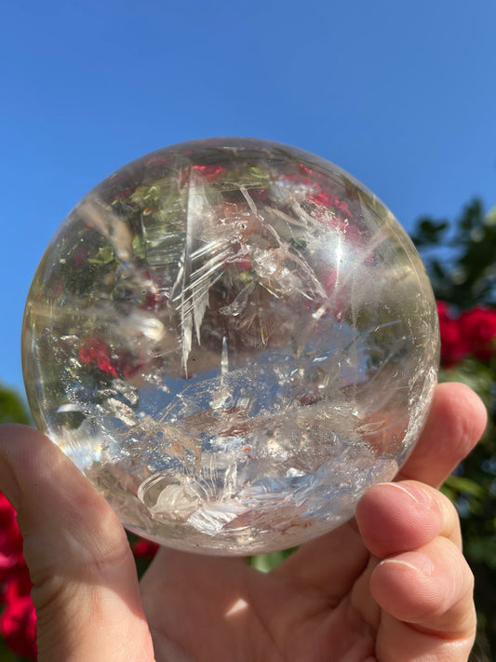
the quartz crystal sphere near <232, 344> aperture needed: 9.5 centimeters
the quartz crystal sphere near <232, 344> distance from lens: 14.2 centimeters
